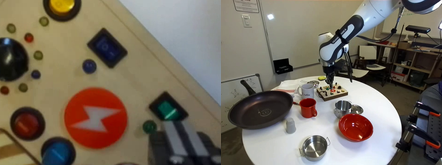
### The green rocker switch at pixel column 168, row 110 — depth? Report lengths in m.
~0.208 m

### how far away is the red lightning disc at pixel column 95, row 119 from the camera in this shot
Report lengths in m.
~0.213 m

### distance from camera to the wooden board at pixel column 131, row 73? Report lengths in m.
~0.209 m

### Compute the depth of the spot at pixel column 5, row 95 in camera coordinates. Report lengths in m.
~0.217 m

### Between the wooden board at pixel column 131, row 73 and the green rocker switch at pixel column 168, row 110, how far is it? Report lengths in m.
~0.032 m

